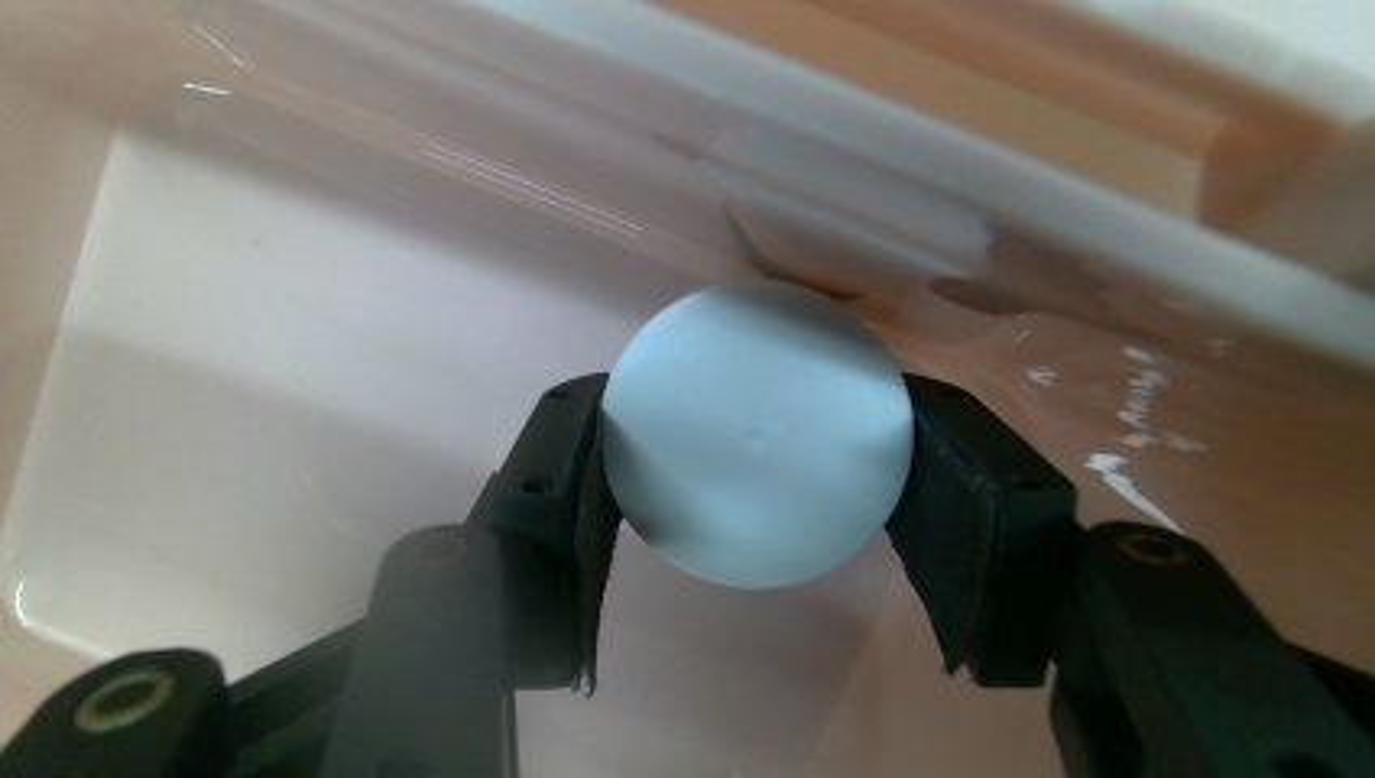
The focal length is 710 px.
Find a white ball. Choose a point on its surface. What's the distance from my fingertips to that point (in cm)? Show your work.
Where the fingertips would meet: at (741, 442), depth ≈ 11.2 cm
White ball: at (757, 406), depth ≈ 9.0 cm
Ahead = object depth − fingertip depth = 9.0 − 11.2 = -2.2 cm
Right of the fingertips ≈ 0.0 cm
Down from the fingertips ≈ -0.6 cm
Distance = √(ahead² + right² + down²) = √((-2.2)² + 0.0² + (-0.6)²) = 2.3 cm
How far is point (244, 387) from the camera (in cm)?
16.5
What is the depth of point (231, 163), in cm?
15.8
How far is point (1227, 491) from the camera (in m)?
0.162
